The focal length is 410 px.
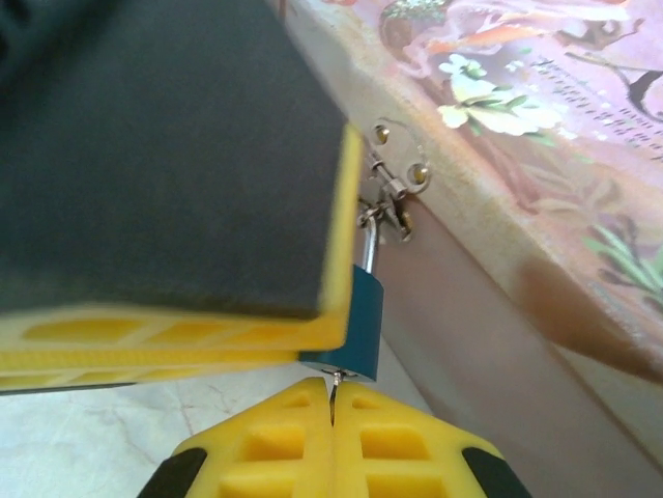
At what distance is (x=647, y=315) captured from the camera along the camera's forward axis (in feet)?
0.214

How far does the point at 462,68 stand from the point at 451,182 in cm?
4.5

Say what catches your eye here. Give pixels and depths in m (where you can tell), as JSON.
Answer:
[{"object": "key", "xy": [333, 382]}, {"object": "padlock", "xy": [363, 327], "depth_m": 0.087}]

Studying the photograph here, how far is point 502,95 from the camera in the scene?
0.103 metres

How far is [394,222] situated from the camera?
107 mm

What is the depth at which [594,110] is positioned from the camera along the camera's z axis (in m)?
0.103

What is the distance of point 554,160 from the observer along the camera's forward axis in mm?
89

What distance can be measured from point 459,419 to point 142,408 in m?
0.100

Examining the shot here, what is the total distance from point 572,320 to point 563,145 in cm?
4.4

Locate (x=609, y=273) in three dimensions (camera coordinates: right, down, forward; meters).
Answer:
(0.049, 0.004, 0.070)

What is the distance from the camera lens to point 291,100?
0.054m

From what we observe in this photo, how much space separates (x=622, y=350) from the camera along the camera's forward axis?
0.208ft

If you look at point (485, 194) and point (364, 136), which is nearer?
point (485, 194)

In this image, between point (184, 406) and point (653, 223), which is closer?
point (653, 223)

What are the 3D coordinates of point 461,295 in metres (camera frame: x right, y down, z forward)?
(0.033, 0.011, 0.099)

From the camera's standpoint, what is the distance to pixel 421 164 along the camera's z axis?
0.294ft

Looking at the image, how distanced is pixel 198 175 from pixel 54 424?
127mm
